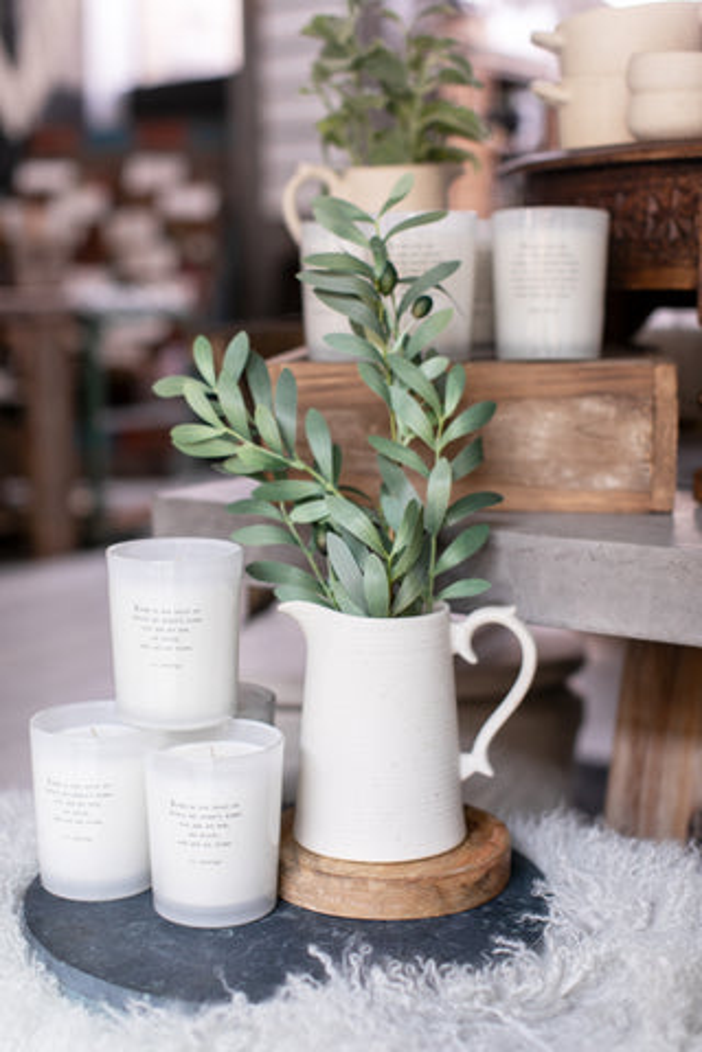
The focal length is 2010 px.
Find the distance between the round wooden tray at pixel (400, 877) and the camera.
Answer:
1.22 m.
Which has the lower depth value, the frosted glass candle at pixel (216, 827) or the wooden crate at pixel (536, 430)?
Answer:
The frosted glass candle.
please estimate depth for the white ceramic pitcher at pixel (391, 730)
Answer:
1.21 m.
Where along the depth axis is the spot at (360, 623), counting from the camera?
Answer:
1.21 m.
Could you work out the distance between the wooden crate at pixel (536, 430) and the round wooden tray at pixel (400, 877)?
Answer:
0.34 m.
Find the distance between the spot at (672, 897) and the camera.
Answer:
1.25 m.
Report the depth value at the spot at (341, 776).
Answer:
1.23 m.
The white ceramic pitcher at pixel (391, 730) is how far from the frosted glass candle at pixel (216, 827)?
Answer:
0.12 m.
